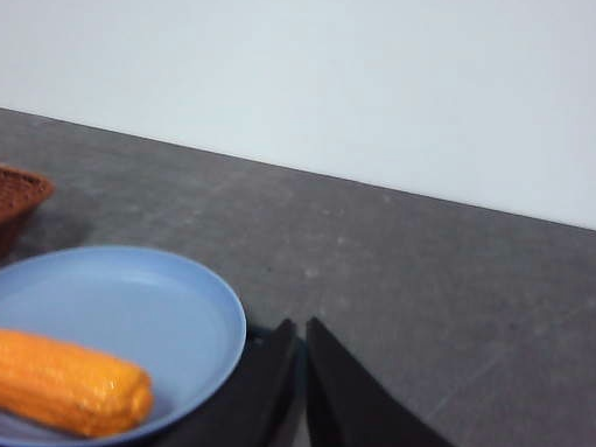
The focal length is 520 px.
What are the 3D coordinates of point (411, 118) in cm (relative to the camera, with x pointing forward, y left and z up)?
(70.0, -15.2, 14.1)

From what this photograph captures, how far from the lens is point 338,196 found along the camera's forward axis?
69.9 cm

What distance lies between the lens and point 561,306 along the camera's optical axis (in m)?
0.520

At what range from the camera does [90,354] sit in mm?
304

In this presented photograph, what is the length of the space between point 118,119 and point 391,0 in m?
0.435

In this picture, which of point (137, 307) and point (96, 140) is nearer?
point (137, 307)

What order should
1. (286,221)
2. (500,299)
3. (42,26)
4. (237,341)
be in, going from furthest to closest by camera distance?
(42,26)
(286,221)
(500,299)
(237,341)

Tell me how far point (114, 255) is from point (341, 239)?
25.0 centimetres

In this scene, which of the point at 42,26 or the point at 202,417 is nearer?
the point at 202,417

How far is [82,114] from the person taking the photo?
0.811m

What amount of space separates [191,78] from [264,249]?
330mm

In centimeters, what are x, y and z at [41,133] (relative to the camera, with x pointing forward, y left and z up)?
(76.4, 37.3, 13.1)

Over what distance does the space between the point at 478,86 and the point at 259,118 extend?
29.7 centimetres

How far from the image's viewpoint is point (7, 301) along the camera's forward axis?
0.383 metres

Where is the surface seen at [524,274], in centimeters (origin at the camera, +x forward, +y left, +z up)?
(56.9, -24.3, -5.5)

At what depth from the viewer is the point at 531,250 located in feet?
2.061

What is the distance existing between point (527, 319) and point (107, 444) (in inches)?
14.92

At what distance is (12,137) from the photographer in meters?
0.739

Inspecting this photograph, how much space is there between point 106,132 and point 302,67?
12.84 inches

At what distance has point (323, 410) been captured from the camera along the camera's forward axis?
91mm

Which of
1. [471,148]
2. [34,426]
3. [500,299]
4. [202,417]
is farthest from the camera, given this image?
[471,148]

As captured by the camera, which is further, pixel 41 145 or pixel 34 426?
pixel 41 145

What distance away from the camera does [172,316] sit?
40.3 centimetres
